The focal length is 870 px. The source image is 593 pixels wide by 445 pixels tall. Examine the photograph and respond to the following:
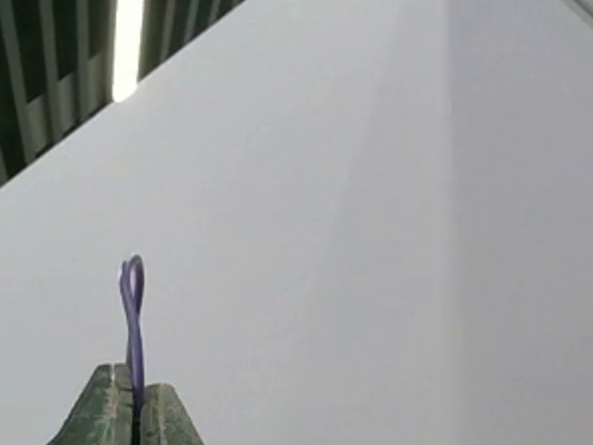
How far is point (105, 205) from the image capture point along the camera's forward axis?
72.4cm

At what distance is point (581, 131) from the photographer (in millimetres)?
845

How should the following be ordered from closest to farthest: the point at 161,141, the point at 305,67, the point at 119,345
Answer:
the point at 119,345 < the point at 161,141 < the point at 305,67

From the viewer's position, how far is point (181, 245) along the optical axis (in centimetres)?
72.7

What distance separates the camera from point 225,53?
2.618 ft

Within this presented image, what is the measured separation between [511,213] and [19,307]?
0.434 meters

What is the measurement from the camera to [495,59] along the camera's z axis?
2.799ft

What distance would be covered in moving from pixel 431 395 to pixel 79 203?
33.3 centimetres

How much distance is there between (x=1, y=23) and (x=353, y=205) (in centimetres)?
221.8

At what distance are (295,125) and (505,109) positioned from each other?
0.195 metres

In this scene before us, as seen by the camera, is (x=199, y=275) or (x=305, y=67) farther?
(x=305, y=67)

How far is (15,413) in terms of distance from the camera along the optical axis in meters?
0.647

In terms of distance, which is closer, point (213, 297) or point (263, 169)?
point (213, 297)

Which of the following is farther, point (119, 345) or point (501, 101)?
point (501, 101)

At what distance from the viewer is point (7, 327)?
2.196 ft

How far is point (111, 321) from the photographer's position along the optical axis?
2.266ft

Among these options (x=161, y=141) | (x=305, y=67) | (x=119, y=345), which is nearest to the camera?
(x=119, y=345)

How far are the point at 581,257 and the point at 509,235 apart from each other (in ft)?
0.212

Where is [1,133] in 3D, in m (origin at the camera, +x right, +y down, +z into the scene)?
(-1.146, -0.350, 3.247)

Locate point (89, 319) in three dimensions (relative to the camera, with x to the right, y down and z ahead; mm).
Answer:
(-170, 79, 687)

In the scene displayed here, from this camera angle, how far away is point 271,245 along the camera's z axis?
2.441 feet

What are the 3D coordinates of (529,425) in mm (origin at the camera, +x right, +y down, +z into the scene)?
(186, 167, 737)

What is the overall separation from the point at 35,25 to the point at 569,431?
8.283 ft
